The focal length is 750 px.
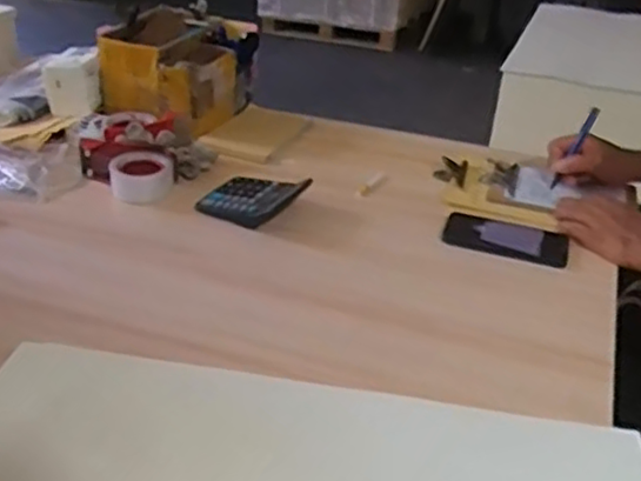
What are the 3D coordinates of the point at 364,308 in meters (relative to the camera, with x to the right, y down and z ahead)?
(0.051, 0.081, 0.900)

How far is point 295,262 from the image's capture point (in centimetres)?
96.9

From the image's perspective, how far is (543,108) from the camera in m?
2.666

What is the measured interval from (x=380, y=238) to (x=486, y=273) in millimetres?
148

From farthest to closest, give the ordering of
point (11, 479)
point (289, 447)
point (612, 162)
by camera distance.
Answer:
point (612, 162) > point (289, 447) > point (11, 479)

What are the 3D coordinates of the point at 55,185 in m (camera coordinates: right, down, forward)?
(-0.415, -0.087, 1.145)

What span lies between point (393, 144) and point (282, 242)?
38.3cm

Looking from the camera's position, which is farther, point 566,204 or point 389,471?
point 566,204

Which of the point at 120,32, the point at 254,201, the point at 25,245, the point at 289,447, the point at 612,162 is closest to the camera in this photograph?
the point at 289,447

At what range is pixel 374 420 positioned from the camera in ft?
2.108

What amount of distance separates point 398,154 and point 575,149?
0.277 metres

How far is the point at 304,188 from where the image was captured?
1096 mm

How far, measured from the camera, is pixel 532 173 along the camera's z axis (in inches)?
48.94

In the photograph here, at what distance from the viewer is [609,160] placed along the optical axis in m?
1.190

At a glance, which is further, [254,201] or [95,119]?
[95,119]

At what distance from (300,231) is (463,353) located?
11.89 inches

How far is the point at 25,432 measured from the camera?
1.803ft

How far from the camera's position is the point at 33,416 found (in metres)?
0.561

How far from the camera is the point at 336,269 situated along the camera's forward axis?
0.967 metres

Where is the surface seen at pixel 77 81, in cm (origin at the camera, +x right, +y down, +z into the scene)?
(-44.0, -28.7, 132.1)

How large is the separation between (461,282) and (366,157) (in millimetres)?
368

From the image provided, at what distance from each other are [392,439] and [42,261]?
0.535m

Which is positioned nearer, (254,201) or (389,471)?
(389,471)
